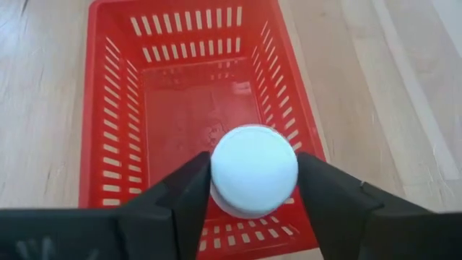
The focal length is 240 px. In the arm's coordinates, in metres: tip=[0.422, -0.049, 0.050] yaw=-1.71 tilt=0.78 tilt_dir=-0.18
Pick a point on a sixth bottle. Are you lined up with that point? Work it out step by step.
Sixth bottle: pixel (254, 170)
Going straight down, the gripper lands at: (253, 169)
Gap right in the picture ≈ -0.002 m
Gap up in the picture ≈ -0.004 m
Picture right, in the arm's axes = (cos(yaw), sin(yaw)) = (cos(-1.71), sin(-1.71)) = (-0.139, -0.990)
Picture up, in the arm's axes = (-sin(yaw), cos(yaw)) = (0.990, -0.139)
Move = gap right × picture right + gap up × picture up = -0.002 × (-0.139, -0.990) + (-0.004) × (0.990, -0.139) = (-0.004, 0.003) m
Target = tip + move = (0.422, -0.049) + (-0.004, 0.003) = (0.418, -0.046) m
Length of the move = √((-0.004)² + 0.003²) = 0.005 m
Lined up (within 0.02 m)? 0.005 < 0.02, so yes
